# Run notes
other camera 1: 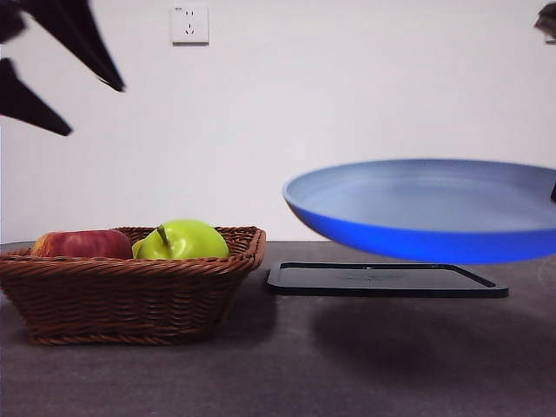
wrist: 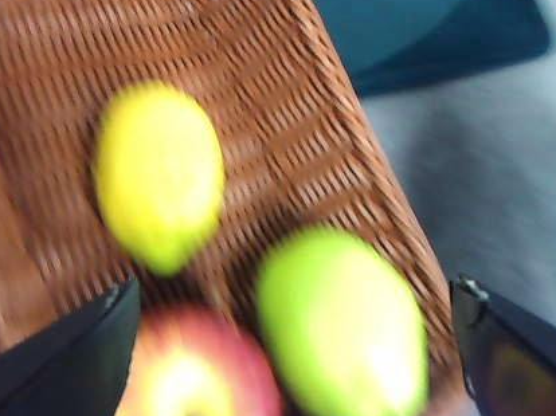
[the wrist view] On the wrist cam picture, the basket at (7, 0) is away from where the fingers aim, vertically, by 1.8 inches up.
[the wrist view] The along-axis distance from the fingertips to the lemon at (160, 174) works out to 5.2 inches.
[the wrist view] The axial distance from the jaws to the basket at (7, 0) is 8.2 inches.
